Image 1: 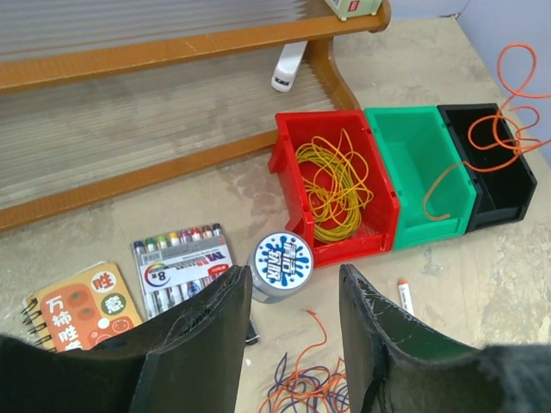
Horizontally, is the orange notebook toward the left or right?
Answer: Left.
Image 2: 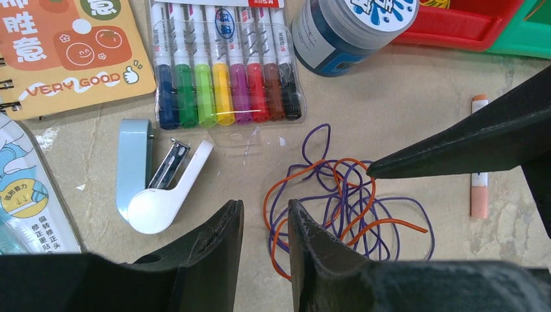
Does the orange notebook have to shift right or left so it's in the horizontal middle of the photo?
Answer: Right.
